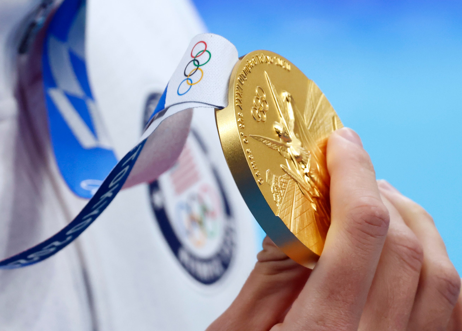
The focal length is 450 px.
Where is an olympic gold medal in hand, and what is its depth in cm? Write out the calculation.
Pixel: (280, 150)
Opposite edges: (258, 51), (307, 266)
Size in the image = √((307 - 258)² + (266 - 51)²) = 221 px
True size ≈ 8.4 cm
Distance = focal length × true size / size in the image = 450 × 8.4 / 221 = 17.1 cm
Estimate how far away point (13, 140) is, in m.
0.252
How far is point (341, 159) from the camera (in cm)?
18.3
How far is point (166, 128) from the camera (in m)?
0.186
